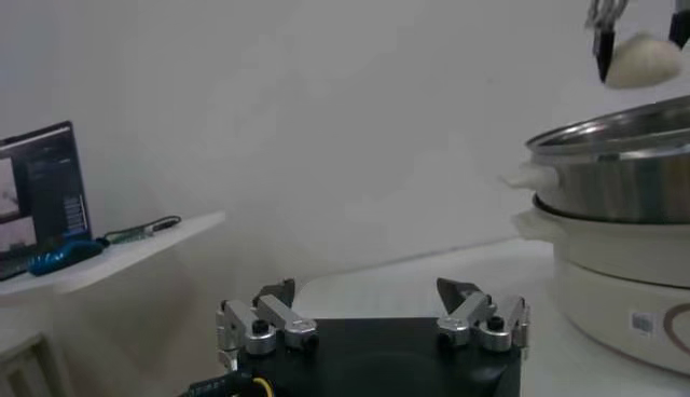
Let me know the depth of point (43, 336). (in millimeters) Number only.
967
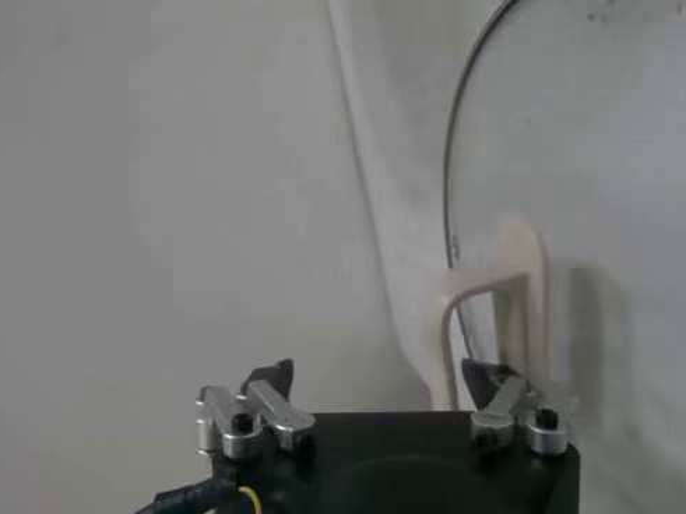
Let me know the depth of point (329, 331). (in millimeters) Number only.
621
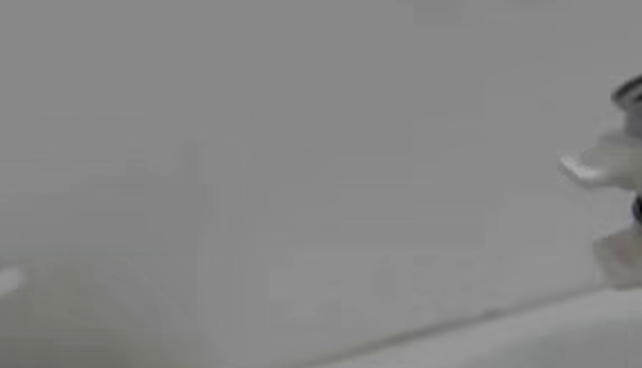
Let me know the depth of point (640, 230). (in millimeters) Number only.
426
